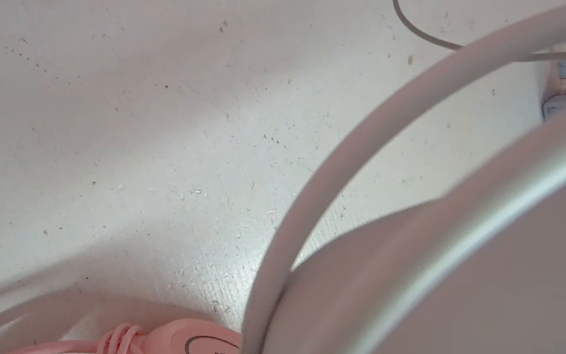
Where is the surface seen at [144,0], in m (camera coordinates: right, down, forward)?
(-0.086, -0.102, 0.252)

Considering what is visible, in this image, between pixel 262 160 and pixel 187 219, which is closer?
pixel 187 219

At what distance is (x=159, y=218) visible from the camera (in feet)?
0.893

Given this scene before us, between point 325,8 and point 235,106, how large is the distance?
107mm

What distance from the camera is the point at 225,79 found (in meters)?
0.288

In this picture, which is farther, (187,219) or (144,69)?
(187,219)

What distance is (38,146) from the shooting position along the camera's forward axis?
9.01 inches

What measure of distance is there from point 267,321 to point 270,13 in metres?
0.252

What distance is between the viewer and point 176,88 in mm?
270

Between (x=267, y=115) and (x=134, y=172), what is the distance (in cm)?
10.2

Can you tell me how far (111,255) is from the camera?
0.846 feet

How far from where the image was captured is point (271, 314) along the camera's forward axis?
0.303 feet

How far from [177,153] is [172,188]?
0.85 inches

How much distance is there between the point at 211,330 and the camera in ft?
0.900

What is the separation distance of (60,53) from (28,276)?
118mm

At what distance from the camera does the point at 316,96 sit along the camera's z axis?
0.333 metres

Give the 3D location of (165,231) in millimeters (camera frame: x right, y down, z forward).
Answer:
(-78, 32, 275)

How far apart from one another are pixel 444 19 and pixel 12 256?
1.288 ft

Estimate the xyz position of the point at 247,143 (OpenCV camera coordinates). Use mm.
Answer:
(-27, -23, 303)

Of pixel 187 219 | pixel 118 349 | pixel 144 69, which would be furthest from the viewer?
pixel 187 219

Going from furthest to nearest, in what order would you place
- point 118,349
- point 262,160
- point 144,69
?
1. point 262,160
2. point 144,69
3. point 118,349

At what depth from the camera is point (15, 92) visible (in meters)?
0.219
